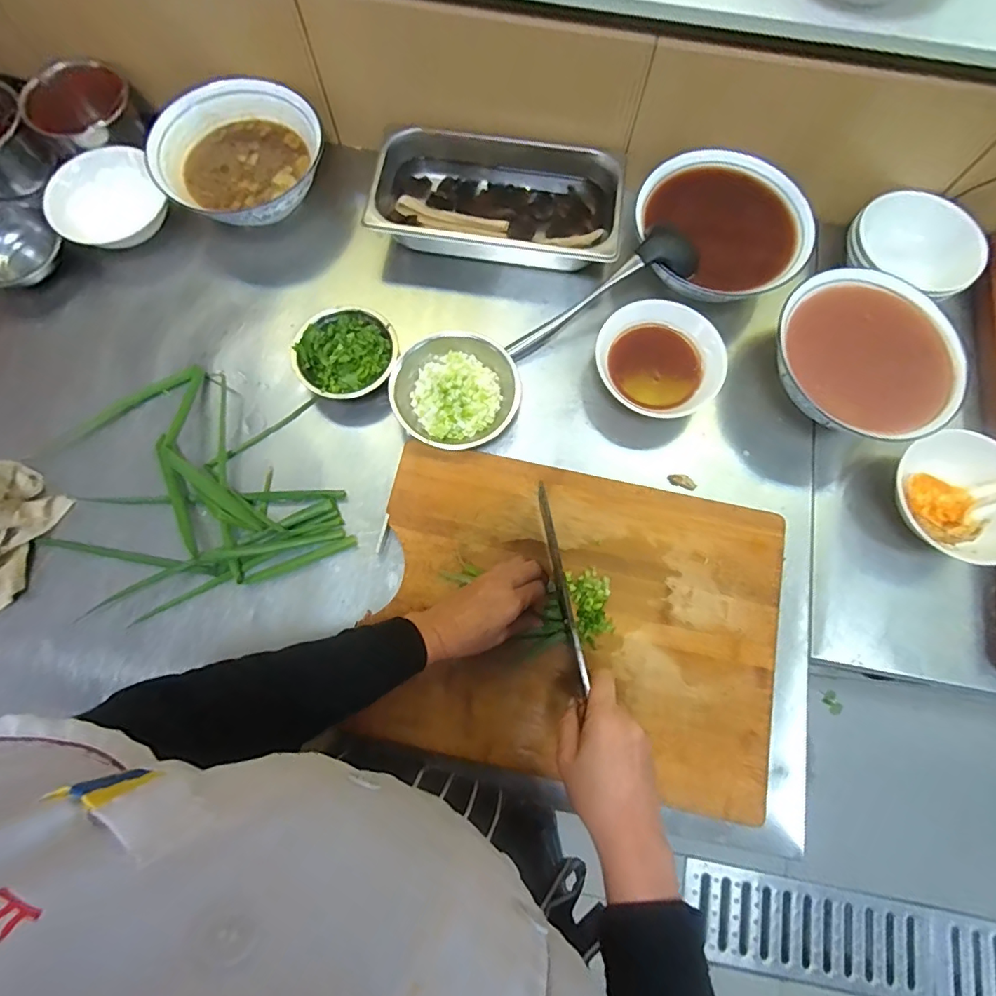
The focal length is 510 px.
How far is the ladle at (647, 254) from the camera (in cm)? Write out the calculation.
Endpoints: (507, 345), (698, 253)
True size: about 25.8 cm
Size in the image = sqrt((698 - 507)^2 + (345 - 253)^2) = 212 px
Distance = focal length * true size / size in the image = 510 * 25.8 / 212 = 62.1 cm
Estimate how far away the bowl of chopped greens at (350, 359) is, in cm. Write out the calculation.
Endpoints: (291, 354), (397, 354)
True size: about 13.1 cm
Size in the image = 397 - 291 = 106 px
Distance = focal length * true size / size in the image = 510 * 13.1 / 106 = 63.0 cm
